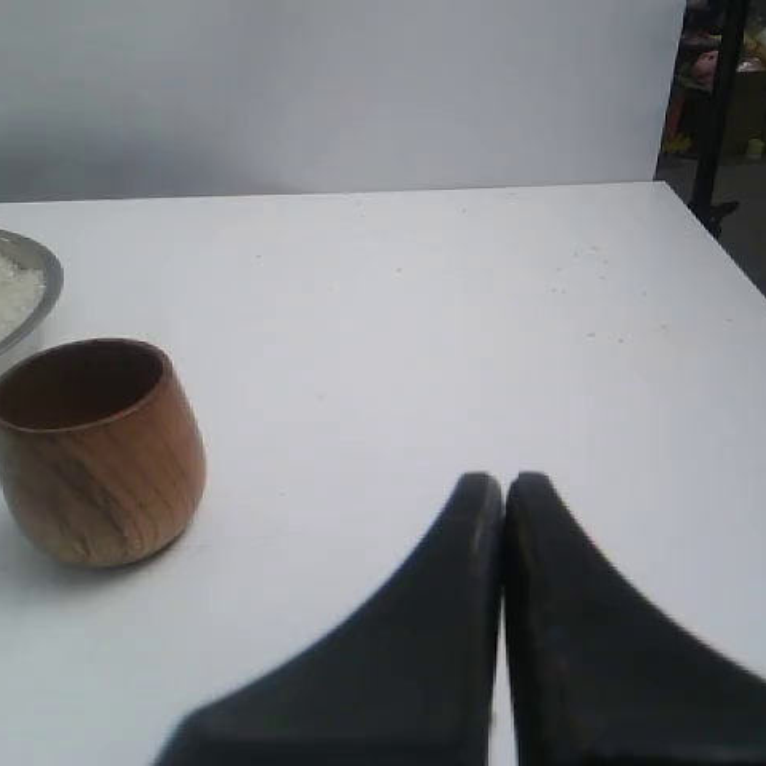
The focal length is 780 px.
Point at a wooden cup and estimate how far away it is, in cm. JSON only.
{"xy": [96, 450], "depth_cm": 29.1}
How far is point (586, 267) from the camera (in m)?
0.578
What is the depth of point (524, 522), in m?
0.105
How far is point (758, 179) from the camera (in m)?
3.097
